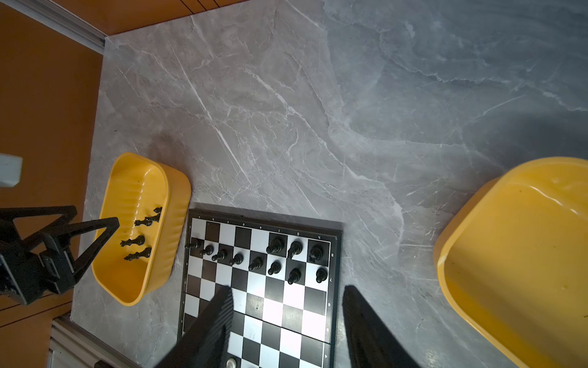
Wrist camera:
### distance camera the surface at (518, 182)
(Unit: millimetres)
The depth is 231mm.

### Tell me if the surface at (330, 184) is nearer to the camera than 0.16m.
no

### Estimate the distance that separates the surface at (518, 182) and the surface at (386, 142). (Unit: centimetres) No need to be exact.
About 14cm apart.

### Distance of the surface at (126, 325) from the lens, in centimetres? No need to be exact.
Around 46cm.

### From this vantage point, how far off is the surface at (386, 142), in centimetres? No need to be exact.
That's 29cm.

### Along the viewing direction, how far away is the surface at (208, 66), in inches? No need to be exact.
Looks like 16in.

